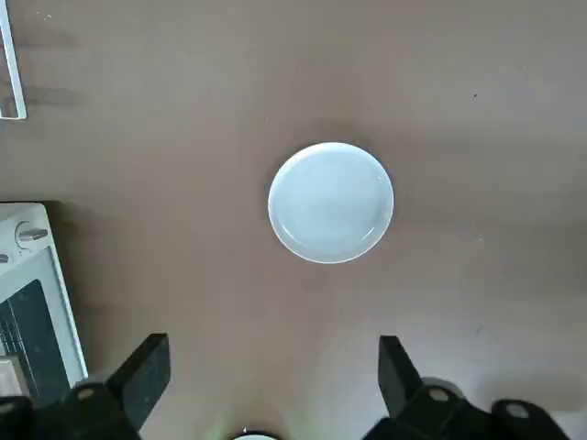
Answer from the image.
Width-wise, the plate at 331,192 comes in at 19 cm.
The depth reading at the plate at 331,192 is 54 cm.
